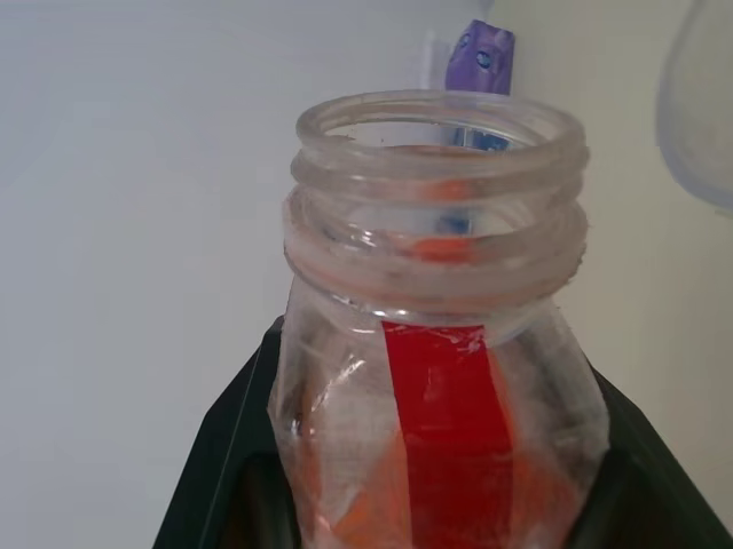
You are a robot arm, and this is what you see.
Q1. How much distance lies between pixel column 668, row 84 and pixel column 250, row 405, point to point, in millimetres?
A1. The 3D distance between pixel column 668, row 84 and pixel column 250, row 405 comes to 359 millimeters.

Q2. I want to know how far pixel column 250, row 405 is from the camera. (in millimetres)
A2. The picture puts pixel column 250, row 405 at a depth of 68 millimeters.

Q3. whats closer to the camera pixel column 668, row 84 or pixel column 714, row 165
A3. Of pixel column 668, row 84 and pixel column 714, row 165, the shallower in depth is pixel column 714, row 165.

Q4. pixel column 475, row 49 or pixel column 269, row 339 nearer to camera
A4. Between pixel column 475, row 49 and pixel column 269, row 339, the one that comes first in depth is pixel column 269, row 339.

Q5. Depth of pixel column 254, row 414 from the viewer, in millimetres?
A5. Relative to the camera, pixel column 254, row 414 sits at a depth of 67 millimeters.

